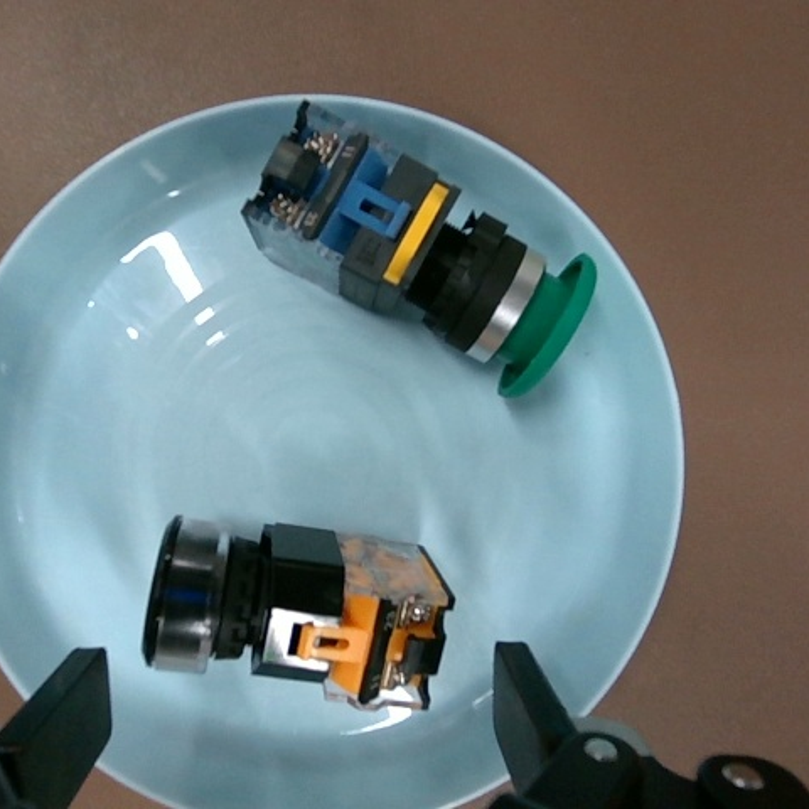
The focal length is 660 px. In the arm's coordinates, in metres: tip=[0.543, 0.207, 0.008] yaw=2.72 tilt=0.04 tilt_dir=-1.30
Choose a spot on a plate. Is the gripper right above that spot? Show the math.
Plate: pixel (105, 439)
Spot straight below the gripper: (310, 630)
Gap right in the image ~ -0.055 m
Gap up in the image ~ 0.054 m
Image right, in the arm's axes = (cos(yaw), sin(yaw)) = (cos(2.72), sin(2.72)) = (-0.912, 0.409)
Image up, in the arm's axes = (-sin(yaw), cos(yaw)) = (-0.409, -0.912)
Move = gap right * image right + gap up * image up = -0.055 * (-0.912, 0.409) + 0.054 * (-0.409, -0.912) = (0.028, -0.072) m
New position = tip + move = (0.543, 0.207) + (0.028, -0.072) = (0.571, 0.135) m
Length of the move = sqrt(0.028**2 + (-0.072)**2) = 0.077 m
Lined up (within 0.02 m)? 0.077 >= 0.02, so no
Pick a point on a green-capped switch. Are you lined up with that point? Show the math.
Green-capped switch: pixel (415, 263)
Spot straight below the gripper: (310, 630)
Gap right in the image ~ 0.028 m
Gap up in the image ~ 0.095 m
Image right, in the arm's axes = (cos(yaw), sin(yaw)) = (cos(2.72), sin(2.72)) = (-0.912, 0.409)
Image up, in the arm's axes = (-sin(yaw), cos(yaw)) = (-0.409, -0.912)
Move = gap right * image right + gap up * image up = 0.028 * (-0.912, 0.409) + 0.095 * (-0.409, -0.912) = (-0.064, -0.075) m
New position = tip + move = (0.543, 0.207) + (-0.064, -0.075) = (0.479, 0.132) m
Length of the move = sqrt((-0.064)**2 + (-0.075)**2) = 0.099 m
Lined up (within 0.02 m)? 0.099 >= 0.02, so no
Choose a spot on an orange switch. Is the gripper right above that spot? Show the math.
Orange switch: pixel (297, 610)
Spot straight below the gripper: (310, 630)
Gap right in the image ~ 0.001 m
Gap up in the image ~ 0.021 m
Image right, in the arm's axes = (cos(yaw), sin(yaw)) = (cos(2.72), sin(2.72)) = (-0.912, 0.409)
Image up, in the arm's axes = (-sin(yaw), cos(yaw)) = (-0.409, -0.912)
Move = gap right * image right + gap up * image up = 0.001 * (-0.912, 0.409) + 0.021 * (-0.409, -0.912) = (-0.010, -0.019) m
New position = tip + move = (0.543, 0.207) + (-0.010, -0.019) = (0.533, 0.188) m
Length of the move = sqrt((-0.010)**2 + (-0.019)**2) = 0.021 m
Lined up (within 0.02 m)? 0.021 >= 0.02, so no
